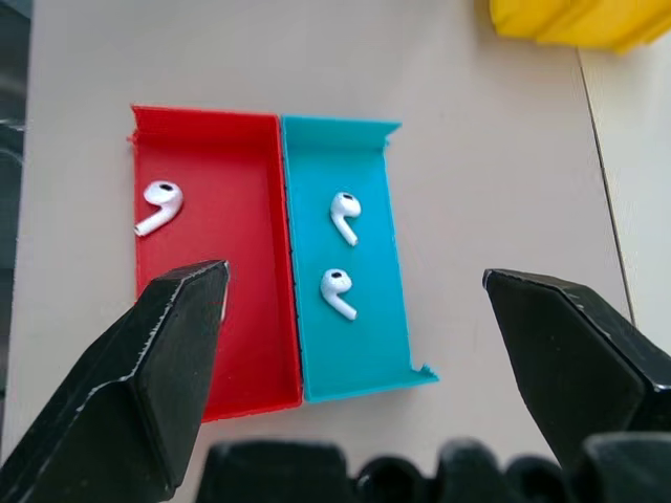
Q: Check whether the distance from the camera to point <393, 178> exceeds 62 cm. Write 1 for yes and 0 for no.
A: 0
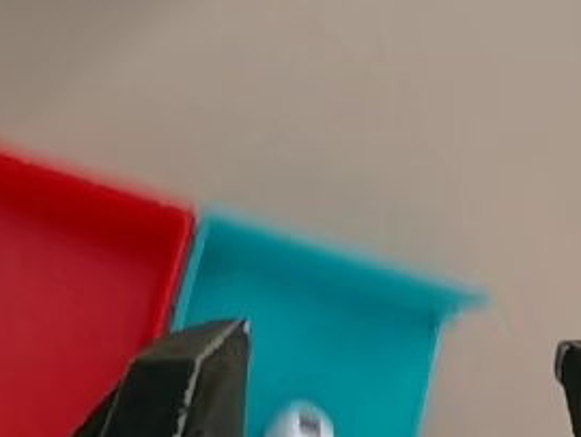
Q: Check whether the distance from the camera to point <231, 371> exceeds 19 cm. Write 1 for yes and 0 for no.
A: 0
